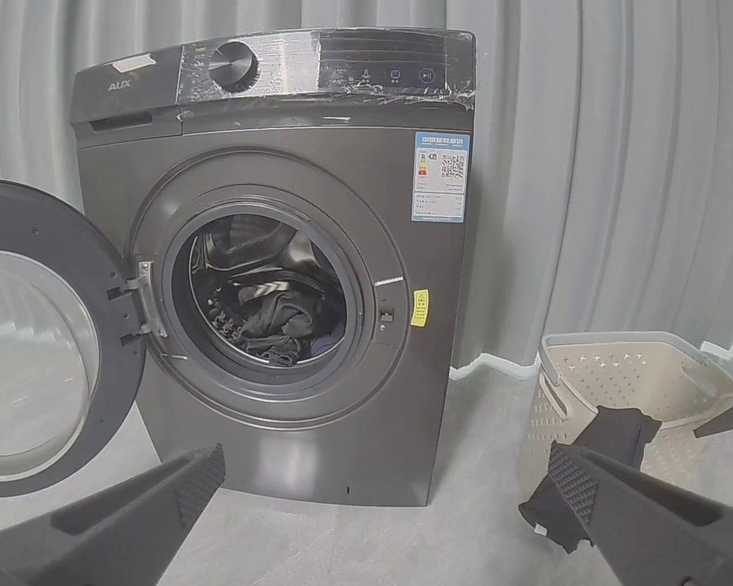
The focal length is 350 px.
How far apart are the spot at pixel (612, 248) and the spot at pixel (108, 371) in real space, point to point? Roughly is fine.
Close to 53 inches.
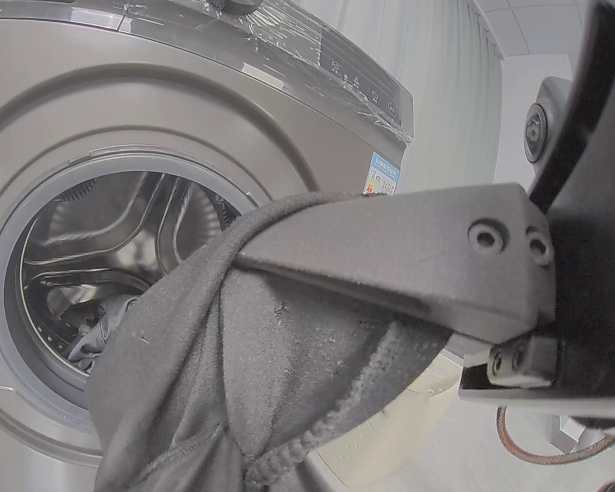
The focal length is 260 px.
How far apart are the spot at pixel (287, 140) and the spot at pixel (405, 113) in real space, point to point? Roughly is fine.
Close to 8 inches.
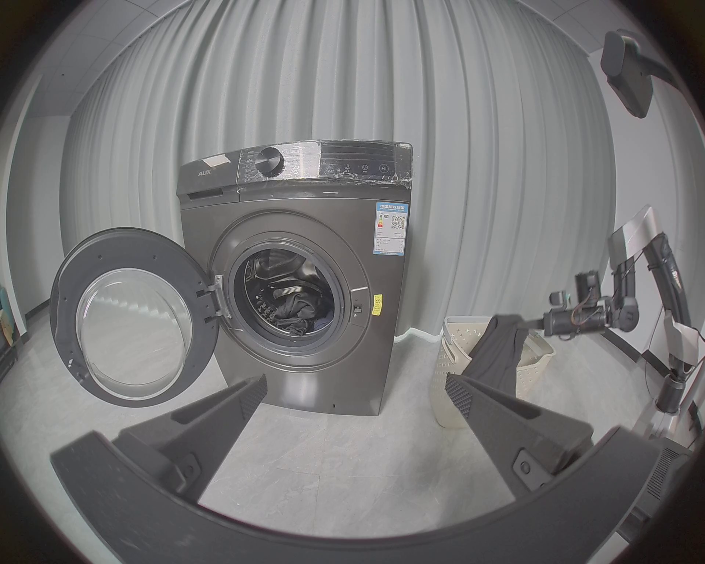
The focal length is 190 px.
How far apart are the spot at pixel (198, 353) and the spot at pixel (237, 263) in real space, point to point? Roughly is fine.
Close to 11 inches.
